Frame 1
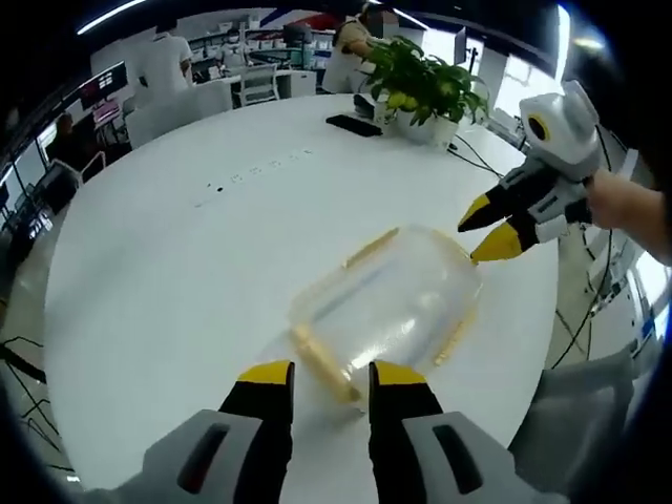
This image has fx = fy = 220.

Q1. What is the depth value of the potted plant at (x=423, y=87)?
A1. 0.413 m

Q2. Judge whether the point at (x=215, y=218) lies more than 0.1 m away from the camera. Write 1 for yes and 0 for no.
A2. 1

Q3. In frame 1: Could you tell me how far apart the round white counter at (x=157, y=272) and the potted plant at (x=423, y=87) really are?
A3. 0.688 m

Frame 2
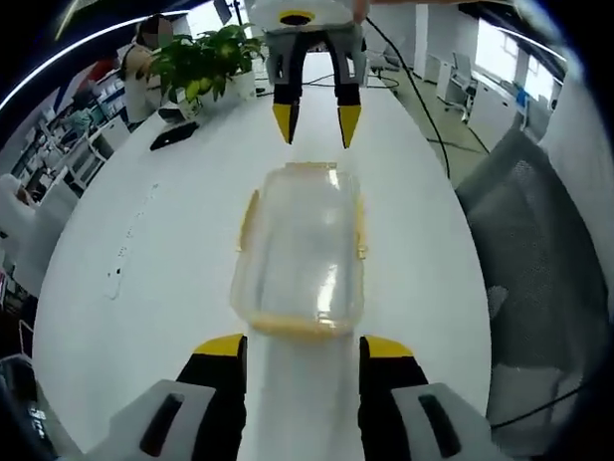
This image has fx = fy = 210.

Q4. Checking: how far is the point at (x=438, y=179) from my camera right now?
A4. 0.318 m

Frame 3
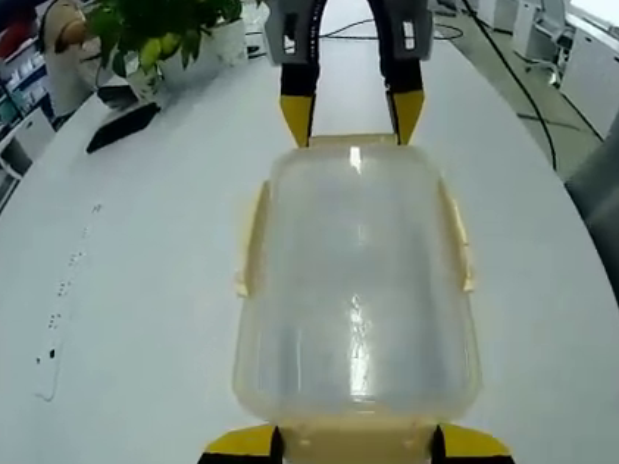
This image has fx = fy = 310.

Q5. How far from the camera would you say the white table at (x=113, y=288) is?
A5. 0.274 m

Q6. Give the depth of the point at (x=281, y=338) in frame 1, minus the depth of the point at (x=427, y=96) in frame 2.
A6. -2.377 m

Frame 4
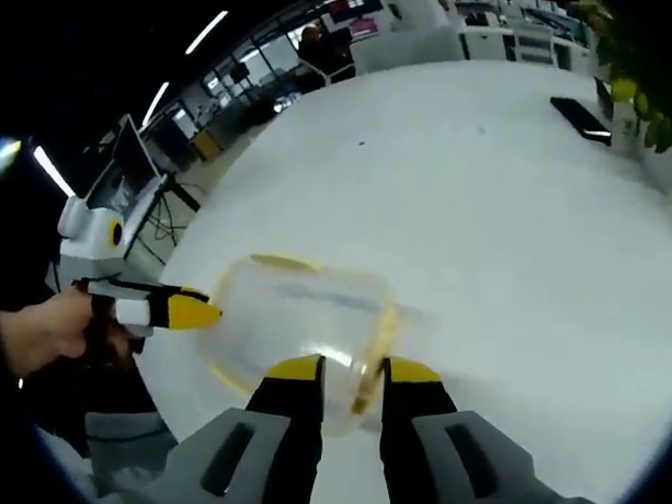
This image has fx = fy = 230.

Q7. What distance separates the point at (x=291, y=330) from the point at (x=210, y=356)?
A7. 0.143 m

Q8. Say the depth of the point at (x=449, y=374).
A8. 0.146 m

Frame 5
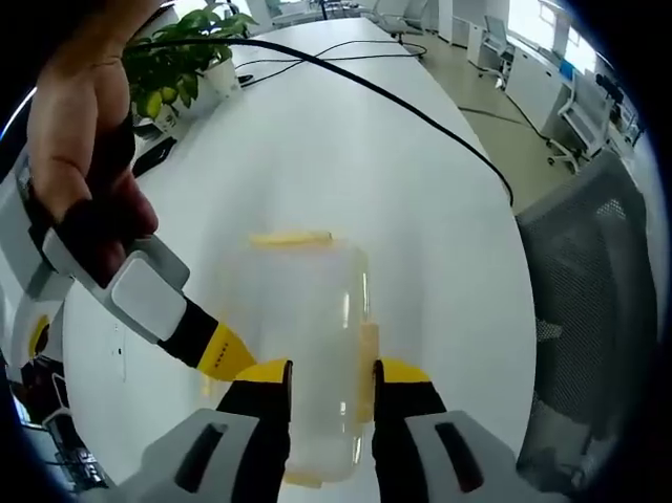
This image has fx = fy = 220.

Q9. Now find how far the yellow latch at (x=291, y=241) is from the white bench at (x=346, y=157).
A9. 0.130 m

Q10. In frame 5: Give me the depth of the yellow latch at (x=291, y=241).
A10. 0.229 m

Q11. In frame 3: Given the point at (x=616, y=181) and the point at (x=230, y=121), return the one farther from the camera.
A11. the point at (x=230, y=121)

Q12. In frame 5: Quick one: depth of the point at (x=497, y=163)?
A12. 1.176 m

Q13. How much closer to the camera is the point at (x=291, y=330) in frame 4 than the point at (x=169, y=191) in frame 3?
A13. 0.117 m

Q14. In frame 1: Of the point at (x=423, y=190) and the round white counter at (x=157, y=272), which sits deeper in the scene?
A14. the point at (x=423, y=190)

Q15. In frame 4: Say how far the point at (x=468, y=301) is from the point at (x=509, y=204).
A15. 0.122 m

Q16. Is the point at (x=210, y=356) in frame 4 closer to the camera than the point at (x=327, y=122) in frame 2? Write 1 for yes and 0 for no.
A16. 1

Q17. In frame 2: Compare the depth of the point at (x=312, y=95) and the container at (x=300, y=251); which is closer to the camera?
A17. the container at (x=300, y=251)

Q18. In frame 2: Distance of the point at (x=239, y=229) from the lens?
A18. 0.284 m

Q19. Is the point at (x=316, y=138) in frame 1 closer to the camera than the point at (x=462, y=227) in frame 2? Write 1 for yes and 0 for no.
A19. 0

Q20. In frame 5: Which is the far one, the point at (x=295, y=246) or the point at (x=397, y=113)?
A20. the point at (x=397, y=113)

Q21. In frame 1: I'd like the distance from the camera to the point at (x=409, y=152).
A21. 0.506 m

